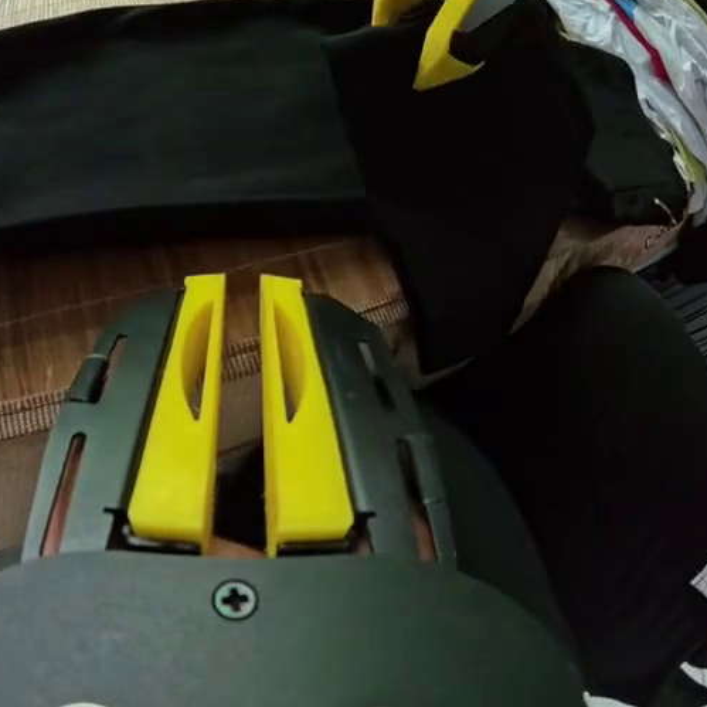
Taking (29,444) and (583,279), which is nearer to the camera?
(29,444)

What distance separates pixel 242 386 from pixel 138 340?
112mm

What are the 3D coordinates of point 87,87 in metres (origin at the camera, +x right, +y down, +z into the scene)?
(-0.157, -0.165, 0.172)

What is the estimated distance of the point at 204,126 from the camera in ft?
0.656

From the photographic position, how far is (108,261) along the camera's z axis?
16.9 cm

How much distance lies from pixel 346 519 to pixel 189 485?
2.9cm

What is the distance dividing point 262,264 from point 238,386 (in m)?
0.066

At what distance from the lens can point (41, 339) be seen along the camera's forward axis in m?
0.146

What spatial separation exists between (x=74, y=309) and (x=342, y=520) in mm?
162

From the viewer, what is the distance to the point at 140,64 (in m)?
0.193

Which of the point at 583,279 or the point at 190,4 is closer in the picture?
the point at 190,4

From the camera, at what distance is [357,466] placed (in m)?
0.078

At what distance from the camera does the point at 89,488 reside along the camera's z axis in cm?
5.9

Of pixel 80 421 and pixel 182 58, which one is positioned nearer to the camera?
pixel 80 421

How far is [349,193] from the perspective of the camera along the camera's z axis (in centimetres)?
21.6

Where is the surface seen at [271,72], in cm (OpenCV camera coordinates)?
(-4.8, -19.7, 23.4)

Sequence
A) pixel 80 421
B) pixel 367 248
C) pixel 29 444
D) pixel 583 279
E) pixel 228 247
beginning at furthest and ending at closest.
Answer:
pixel 583 279
pixel 367 248
pixel 228 247
pixel 29 444
pixel 80 421

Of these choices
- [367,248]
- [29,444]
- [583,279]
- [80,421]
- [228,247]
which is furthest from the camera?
[583,279]

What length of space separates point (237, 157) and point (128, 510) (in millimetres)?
201

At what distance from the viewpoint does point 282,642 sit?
4.8 centimetres

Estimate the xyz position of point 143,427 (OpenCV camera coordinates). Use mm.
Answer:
(-40, 16, 72)

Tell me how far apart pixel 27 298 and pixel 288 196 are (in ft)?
0.472

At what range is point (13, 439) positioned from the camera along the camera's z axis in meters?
0.133
